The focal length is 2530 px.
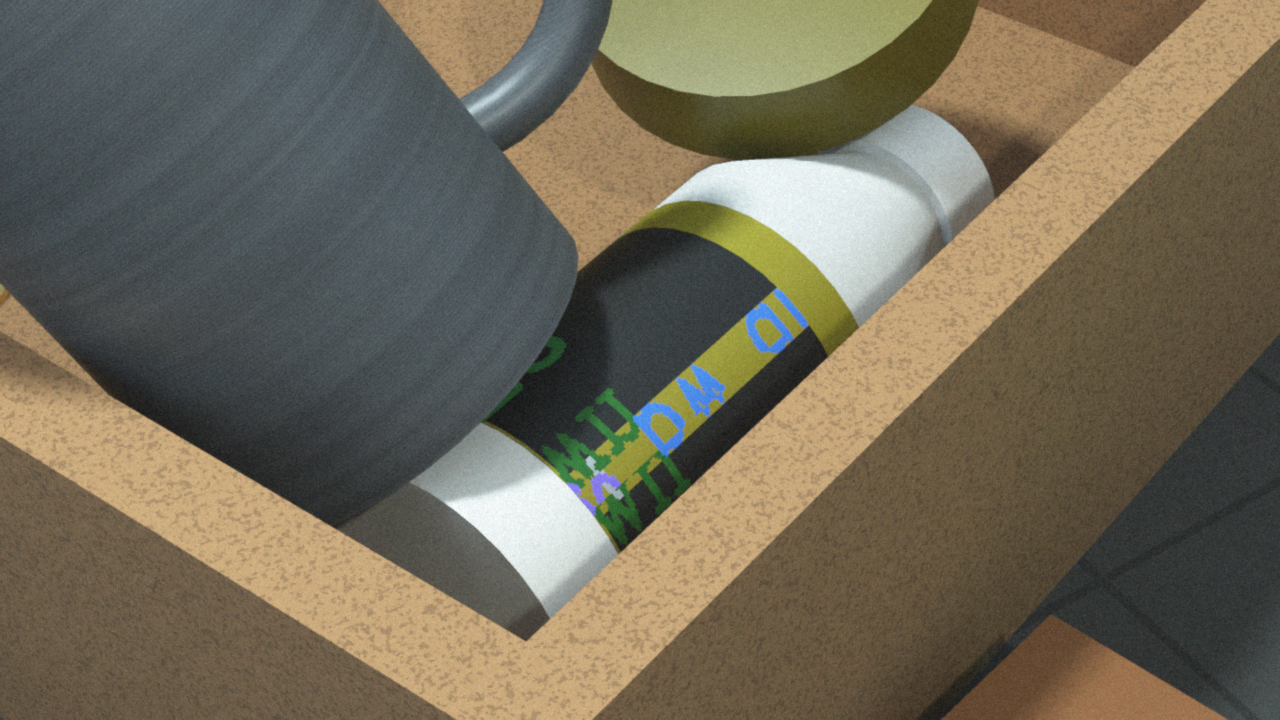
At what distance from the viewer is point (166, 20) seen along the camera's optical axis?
1.042ft

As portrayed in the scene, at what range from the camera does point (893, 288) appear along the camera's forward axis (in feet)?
1.30

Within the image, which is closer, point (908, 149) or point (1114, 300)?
point (1114, 300)

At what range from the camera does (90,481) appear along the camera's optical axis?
326 mm

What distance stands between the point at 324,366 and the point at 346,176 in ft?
0.08

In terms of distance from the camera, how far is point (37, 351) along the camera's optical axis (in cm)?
45.4

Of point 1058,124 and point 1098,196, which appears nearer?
point 1098,196

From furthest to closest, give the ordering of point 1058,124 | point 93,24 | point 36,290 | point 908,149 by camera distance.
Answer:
point 1058,124, point 908,149, point 36,290, point 93,24

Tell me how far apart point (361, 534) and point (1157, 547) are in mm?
131

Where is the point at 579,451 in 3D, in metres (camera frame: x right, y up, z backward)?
(-0.009, -0.013, -0.359)

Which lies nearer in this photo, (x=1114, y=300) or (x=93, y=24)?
(x=93, y=24)

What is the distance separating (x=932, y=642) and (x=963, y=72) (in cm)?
16.7

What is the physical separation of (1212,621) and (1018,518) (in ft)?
0.14

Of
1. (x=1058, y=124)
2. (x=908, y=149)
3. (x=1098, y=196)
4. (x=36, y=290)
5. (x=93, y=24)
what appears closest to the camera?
(x=93, y=24)

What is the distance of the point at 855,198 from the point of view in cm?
40.1

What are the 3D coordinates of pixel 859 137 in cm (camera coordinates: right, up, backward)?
(3.7, 3.7, -42.5)

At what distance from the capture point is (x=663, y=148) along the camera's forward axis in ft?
1.61

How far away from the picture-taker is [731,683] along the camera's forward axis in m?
0.32

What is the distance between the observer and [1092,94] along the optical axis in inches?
19.54

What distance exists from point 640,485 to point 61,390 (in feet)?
0.27

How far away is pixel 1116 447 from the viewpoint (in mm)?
402

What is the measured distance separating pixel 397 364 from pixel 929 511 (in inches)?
3.00

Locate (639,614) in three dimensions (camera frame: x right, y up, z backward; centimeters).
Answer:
(0.0, -3.1, -30.5)
